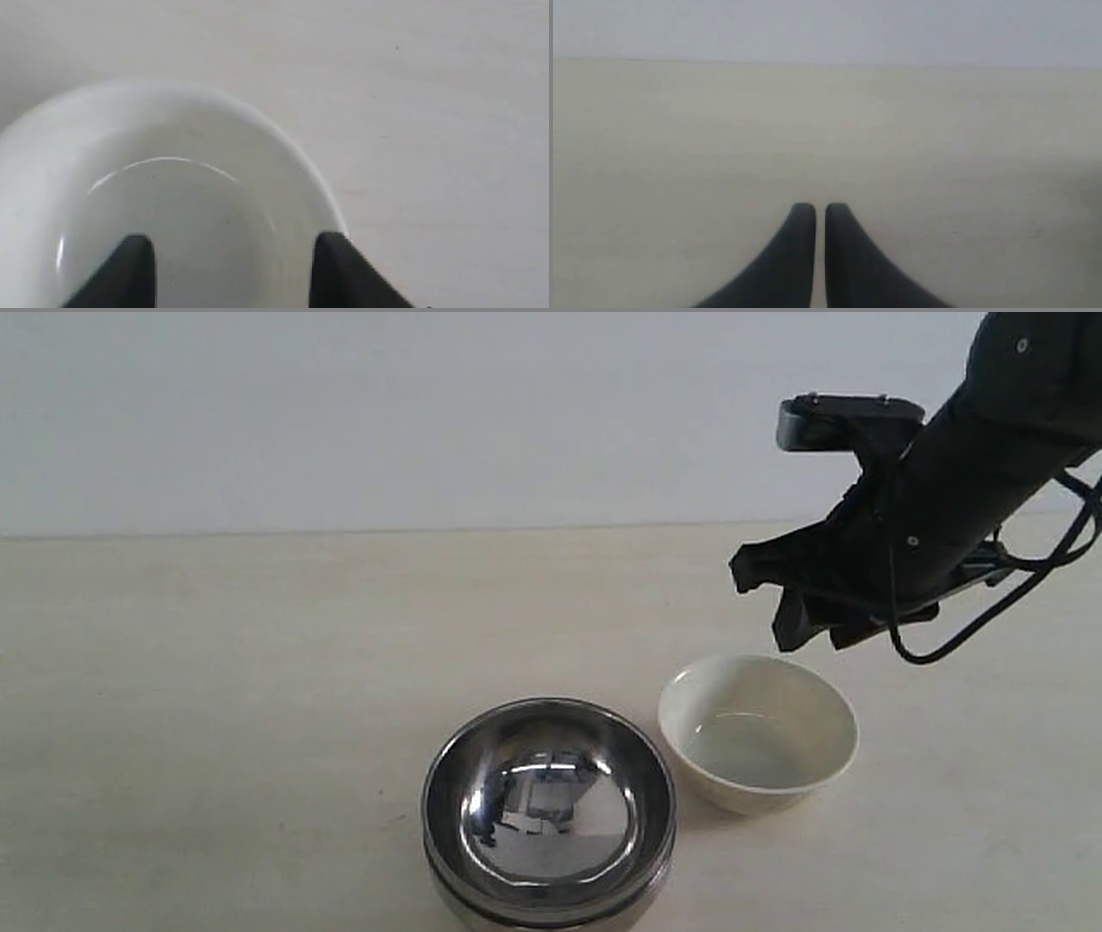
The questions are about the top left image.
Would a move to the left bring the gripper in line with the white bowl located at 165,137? Yes.
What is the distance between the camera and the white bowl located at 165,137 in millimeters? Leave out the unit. 203
